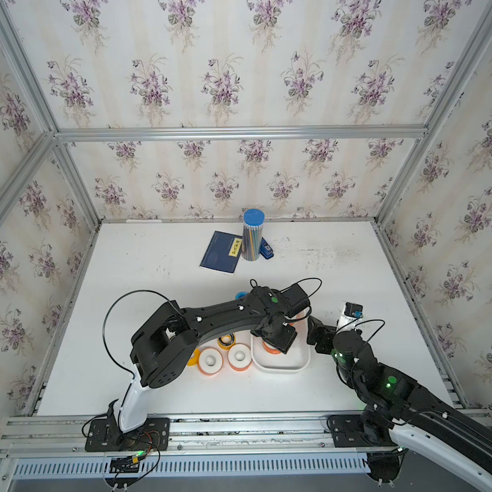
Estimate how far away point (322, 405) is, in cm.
80.4
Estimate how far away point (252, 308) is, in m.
0.59
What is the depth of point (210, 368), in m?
0.83
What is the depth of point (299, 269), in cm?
108.6
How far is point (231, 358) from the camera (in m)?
0.85
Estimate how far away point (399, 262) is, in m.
1.16
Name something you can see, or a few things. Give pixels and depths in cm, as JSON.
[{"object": "striped cylinder with blue lid", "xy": [252, 236], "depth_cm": 100.3}, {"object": "orange tape roll", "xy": [240, 354], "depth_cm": 87.4}, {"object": "dark blue book", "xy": [222, 254], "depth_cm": 111.2}]
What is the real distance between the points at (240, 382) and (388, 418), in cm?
36.6
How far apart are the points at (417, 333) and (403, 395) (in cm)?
45.5
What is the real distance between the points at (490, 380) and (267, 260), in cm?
70.0
